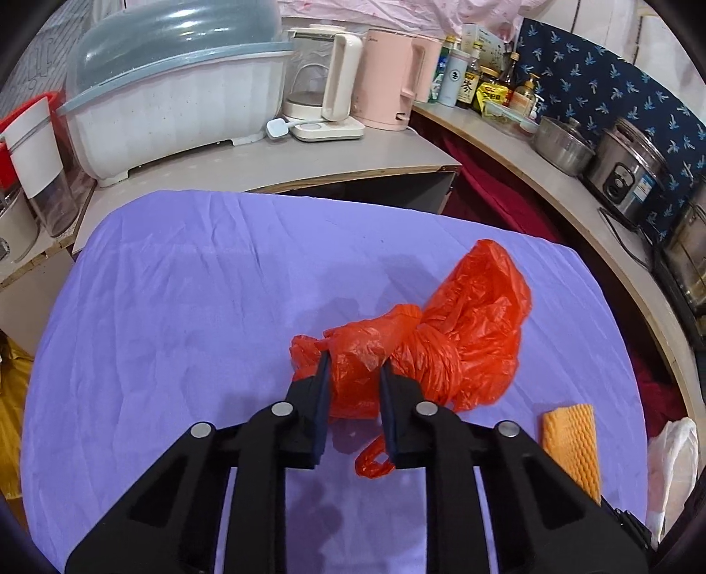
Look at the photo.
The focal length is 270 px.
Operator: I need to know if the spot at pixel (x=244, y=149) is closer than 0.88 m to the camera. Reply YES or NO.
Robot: YES
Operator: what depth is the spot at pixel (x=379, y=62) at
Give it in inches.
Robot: 16.6 in
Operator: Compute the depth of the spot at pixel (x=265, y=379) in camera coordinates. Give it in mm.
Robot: 153 mm
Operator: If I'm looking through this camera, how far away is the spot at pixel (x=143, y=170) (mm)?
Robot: 321 mm
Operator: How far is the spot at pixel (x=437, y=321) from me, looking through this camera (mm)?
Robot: 139 mm
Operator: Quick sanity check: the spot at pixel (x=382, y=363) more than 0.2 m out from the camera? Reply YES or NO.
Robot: NO
